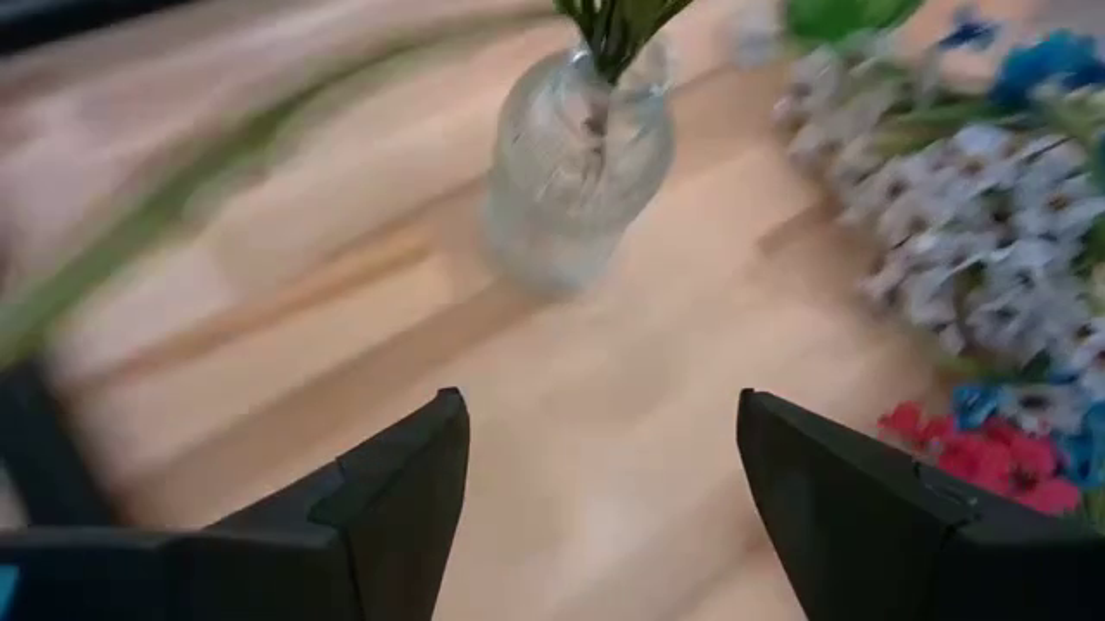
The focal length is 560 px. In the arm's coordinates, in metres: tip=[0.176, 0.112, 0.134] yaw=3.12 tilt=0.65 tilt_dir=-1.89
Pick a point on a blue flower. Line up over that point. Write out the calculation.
Blue flower: at (1060, 57)
Spot straight below the gripper: (511, 444)
Error right in the picture ≈ 0.287 m
Error up in the picture ≈ 0.204 m
Picture right, in the arm's axes = (cos(yaw), sin(yaw)) = (cos(3.12), sin(3.12)) = (-1.000, 0.022)
Picture up, in the arm's axes = (-sin(yaw), cos(yaw)) = (-0.022, -1.000)
Move = error right * picture right + error up * picture up = 0.287 * (-1.000, 0.022) + 0.204 * (-0.022, -1.000) = (-0.291, -0.198) m
New position = tip + move = (0.176, 0.112) + (-0.291, -0.198) = (-0.115, -0.086) m
Distance to move = sqrt((-0.291)^2 + (-0.198)^2) = 0.352 m
Lined up to begin with (within 0.02 m)? 0.352 >= 0.02, so no
